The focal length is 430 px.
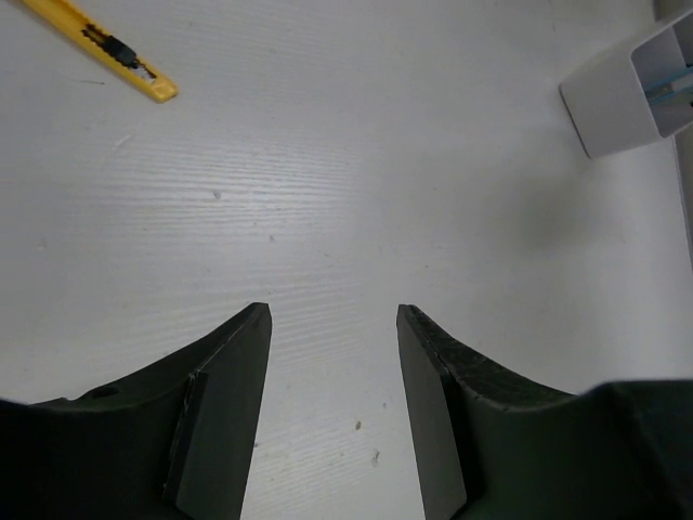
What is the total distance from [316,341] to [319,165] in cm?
11.7

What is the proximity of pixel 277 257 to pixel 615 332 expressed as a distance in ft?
1.304

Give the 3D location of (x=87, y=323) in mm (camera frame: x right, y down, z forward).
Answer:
(-129, 28, 207)

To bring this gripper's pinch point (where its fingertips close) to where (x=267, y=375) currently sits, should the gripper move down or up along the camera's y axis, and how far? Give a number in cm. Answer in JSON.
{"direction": "down", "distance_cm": 4.9}

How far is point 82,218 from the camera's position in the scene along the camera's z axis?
0.210 meters

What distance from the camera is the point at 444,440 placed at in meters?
0.079

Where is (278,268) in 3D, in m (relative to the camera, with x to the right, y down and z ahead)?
(-0.044, 0.001, 0.262)

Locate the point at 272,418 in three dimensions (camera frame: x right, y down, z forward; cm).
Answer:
(-4.6, 9.1, 25.1)

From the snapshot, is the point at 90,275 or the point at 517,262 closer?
the point at 90,275

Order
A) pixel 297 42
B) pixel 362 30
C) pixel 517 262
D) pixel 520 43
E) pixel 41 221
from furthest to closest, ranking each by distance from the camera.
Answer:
pixel 520 43
pixel 517 262
pixel 362 30
pixel 297 42
pixel 41 221

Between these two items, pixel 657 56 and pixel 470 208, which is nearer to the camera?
pixel 470 208

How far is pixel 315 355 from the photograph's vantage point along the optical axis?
0.270 m

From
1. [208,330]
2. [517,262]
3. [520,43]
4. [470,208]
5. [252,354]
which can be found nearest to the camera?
[252,354]

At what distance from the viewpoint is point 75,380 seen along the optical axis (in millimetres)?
202

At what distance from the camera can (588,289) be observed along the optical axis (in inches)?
17.33

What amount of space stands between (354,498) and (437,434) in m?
0.225

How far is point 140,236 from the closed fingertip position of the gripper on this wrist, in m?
0.132

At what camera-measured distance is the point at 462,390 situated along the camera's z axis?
7.3 cm

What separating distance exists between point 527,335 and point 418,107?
0.726ft

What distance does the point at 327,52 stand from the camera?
296 mm

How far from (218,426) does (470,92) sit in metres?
0.363

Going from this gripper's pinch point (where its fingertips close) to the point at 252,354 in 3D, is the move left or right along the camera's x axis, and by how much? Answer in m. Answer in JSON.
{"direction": "left", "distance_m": 0.022}

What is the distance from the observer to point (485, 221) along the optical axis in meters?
0.366

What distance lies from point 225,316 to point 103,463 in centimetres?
19.3

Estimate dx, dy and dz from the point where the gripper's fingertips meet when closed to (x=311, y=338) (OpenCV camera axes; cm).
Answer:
(-1.8, 3.0, 12.0)

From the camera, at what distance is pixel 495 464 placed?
0.186 feet

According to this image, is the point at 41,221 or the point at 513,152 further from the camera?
the point at 513,152
